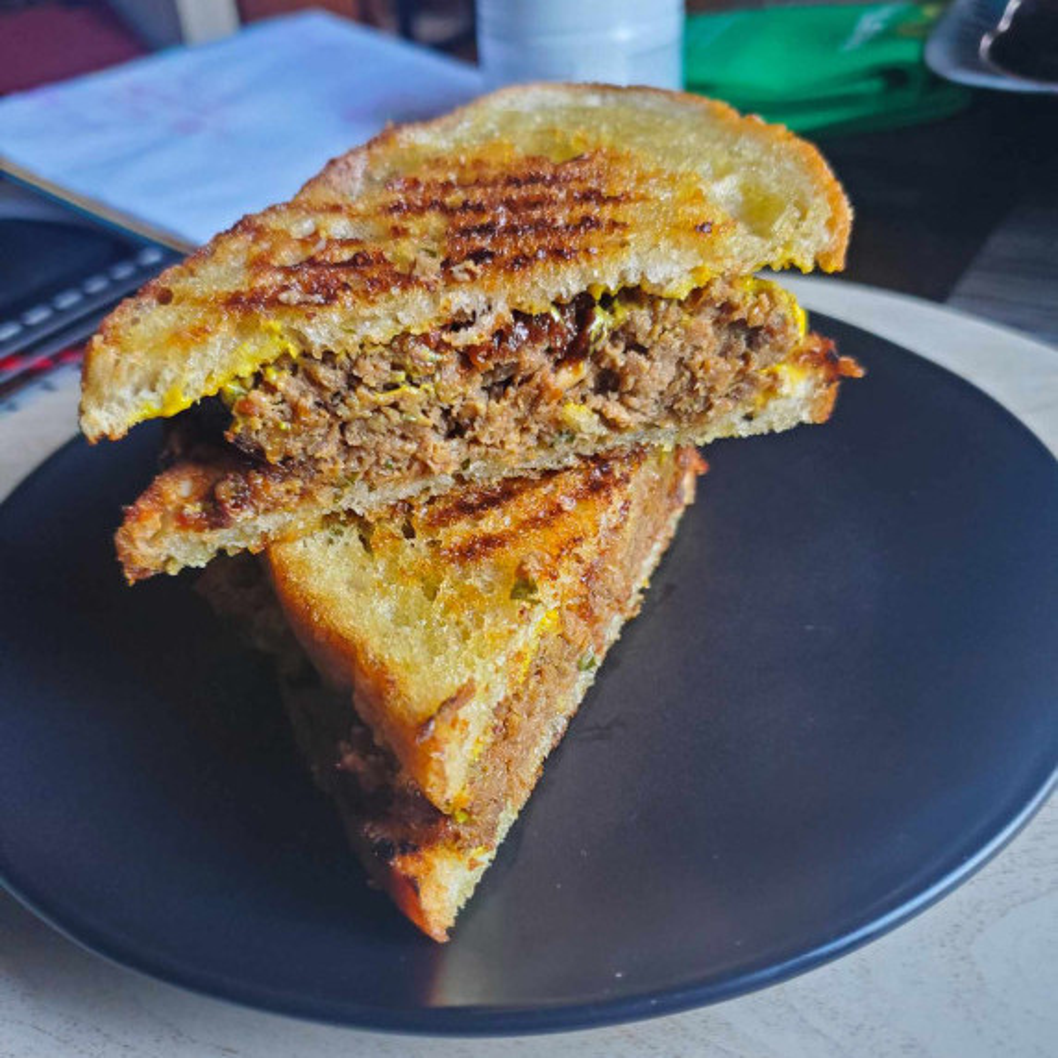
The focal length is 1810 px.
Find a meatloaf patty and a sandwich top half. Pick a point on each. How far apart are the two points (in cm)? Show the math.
Meatloaf patty: pixel (518, 380), depth ≈ 30.2 cm
Sandwich top half: pixel (476, 313), depth ≈ 29.5 cm
Offset across the image ≈ 1.2 cm
Depth offset = 30.2 − 29.5 = 0.7 cm
Straight-line distance = √(offset across the image² + depth offset²) = √(1.2² + 0.7²) = 1.4 cm
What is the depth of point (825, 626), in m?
0.297
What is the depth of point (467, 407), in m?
0.302
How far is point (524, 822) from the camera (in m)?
0.268
